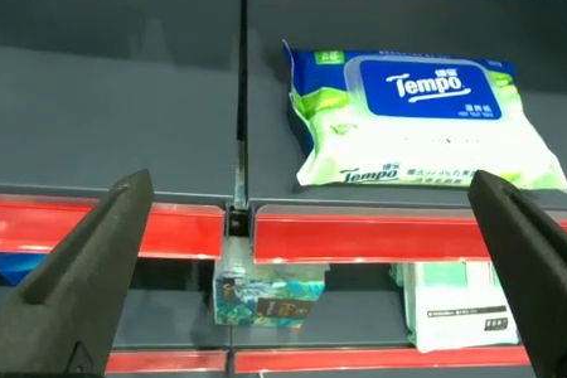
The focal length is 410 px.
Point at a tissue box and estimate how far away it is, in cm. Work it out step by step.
Position in the image: (266, 294)
Opposite edges: (214, 280), (324, 285)
Span in the image = √((324 - 214)² + (285 - 280)²) = 110 px
Real span ≈ 12.9 cm
Distance from the camera = focal length × real span / span in the image = 410 × 12.9 / 110 = 48.1 cm
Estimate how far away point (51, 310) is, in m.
0.073
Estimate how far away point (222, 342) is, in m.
0.629
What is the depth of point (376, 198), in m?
0.294
